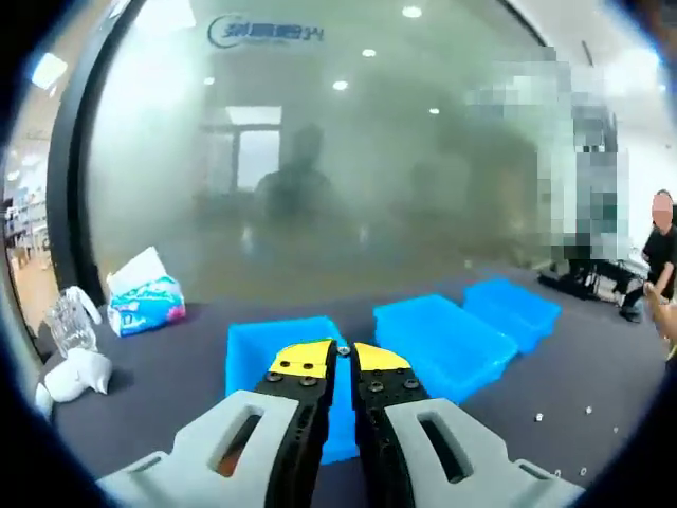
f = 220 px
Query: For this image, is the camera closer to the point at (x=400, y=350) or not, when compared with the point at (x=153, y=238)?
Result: Yes
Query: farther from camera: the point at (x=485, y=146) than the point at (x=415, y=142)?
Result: Yes
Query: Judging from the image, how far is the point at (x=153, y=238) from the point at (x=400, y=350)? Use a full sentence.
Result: The distance of the point at (x=153, y=238) from the point at (x=400, y=350) is about 17.1in.
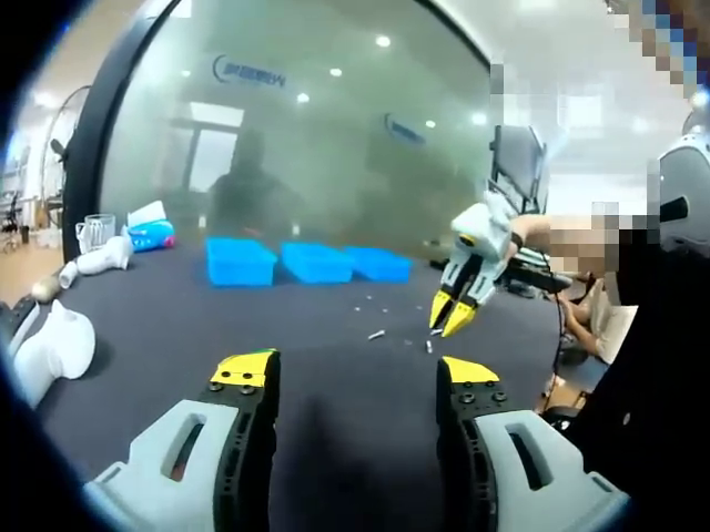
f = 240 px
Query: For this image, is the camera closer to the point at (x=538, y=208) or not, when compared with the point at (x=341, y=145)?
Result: No
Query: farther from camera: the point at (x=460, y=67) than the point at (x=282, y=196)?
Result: Yes
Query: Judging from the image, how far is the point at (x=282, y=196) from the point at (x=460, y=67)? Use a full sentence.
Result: The distance of the point at (x=282, y=196) from the point at (x=460, y=67) is about 50.5in.
